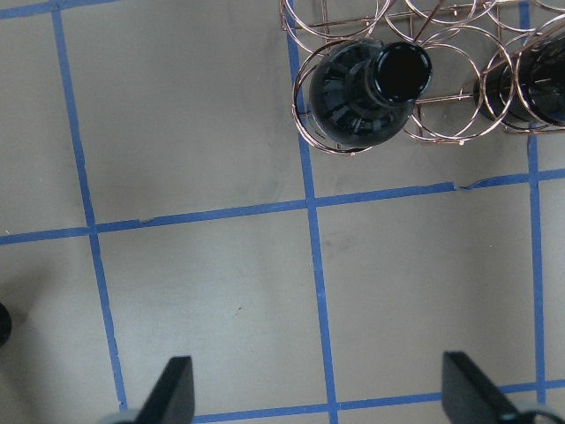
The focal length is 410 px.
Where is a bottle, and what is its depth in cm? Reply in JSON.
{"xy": [367, 84], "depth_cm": 18.7}
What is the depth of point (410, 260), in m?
0.447
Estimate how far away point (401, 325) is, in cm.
45.7
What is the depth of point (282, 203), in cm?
44.4
